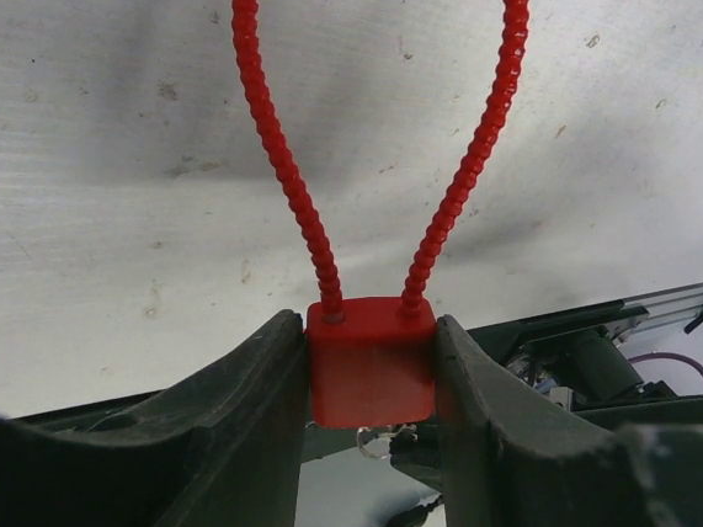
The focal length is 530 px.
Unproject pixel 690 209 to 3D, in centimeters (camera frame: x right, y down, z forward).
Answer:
(24.4, -3.8, 36.5)

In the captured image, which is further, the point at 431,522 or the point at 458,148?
the point at 431,522

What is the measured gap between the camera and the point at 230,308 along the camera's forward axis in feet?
0.74

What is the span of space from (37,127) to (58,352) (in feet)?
0.32

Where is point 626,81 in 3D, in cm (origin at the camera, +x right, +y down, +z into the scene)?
(11.8, -7.8, 22.0)

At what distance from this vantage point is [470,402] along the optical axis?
8.3 centimetres

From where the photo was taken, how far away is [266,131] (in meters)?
0.12

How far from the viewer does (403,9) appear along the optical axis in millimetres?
151

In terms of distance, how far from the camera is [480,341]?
1.245 ft

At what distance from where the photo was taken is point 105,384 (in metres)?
0.23

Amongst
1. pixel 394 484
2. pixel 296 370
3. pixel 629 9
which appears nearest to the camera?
pixel 296 370

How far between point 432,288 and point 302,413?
169 millimetres

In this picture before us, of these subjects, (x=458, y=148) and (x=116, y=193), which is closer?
(x=116, y=193)

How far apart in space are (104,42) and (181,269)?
0.09 m

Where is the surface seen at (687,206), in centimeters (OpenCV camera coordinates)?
(23.7, -4.0, 35.8)

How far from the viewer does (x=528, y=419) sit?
0.244ft

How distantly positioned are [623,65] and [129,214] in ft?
0.65

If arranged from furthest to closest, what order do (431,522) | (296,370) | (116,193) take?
(431,522)
(116,193)
(296,370)

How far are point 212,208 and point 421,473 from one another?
0.371 ft

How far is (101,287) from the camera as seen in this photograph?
0.18 m

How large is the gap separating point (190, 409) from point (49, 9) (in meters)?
0.09

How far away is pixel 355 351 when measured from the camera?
0.437 ft
